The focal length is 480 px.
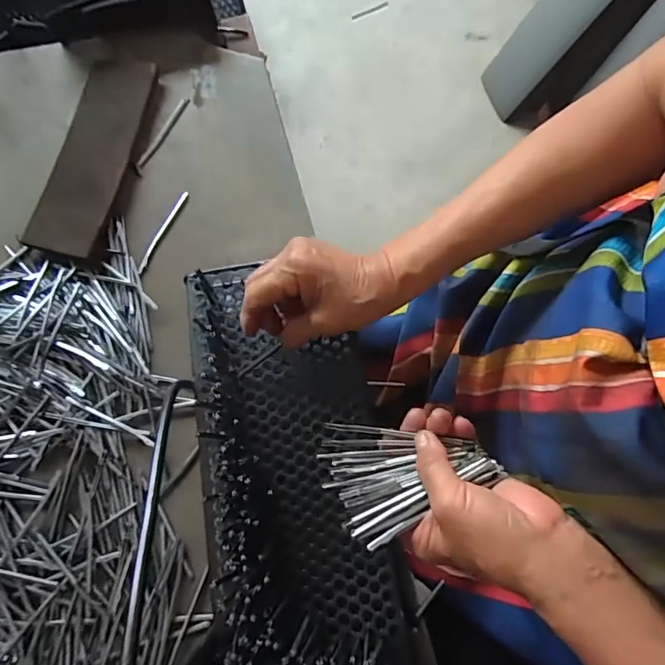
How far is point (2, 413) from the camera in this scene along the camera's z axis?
48.6cm

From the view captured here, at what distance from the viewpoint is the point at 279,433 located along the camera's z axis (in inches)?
16.02

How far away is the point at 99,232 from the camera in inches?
20.54

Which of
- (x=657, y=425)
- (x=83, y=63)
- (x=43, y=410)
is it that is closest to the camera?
(x=657, y=425)

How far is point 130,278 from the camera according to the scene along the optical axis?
0.517 m

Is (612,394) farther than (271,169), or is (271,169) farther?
(271,169)

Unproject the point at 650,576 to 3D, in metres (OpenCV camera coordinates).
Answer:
(0.178, 0.136, 0.271)

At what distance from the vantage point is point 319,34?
1266mm

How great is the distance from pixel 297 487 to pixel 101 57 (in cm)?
57.1

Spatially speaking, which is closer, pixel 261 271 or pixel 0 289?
pixel 261 271

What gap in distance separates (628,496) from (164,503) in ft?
1.281

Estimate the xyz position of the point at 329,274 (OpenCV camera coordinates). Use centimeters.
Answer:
(-0.2, -4.2, 35.3)

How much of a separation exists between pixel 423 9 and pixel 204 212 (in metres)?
1.095

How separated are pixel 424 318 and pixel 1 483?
1.456 feet

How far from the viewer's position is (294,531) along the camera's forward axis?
1.270 ft

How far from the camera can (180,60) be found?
2.056ft

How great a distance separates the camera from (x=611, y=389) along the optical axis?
28.2 centimetres

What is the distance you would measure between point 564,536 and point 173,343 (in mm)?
391

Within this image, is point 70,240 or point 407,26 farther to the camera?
point 407,26

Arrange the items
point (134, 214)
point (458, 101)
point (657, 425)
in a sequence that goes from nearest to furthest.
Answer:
point (657, 425), point (134, 214), point (458, 101)

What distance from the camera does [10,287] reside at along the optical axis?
1.693 ft

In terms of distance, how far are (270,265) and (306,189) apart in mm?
814

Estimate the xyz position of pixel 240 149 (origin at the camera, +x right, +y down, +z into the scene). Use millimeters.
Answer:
(-106, -211, 557)
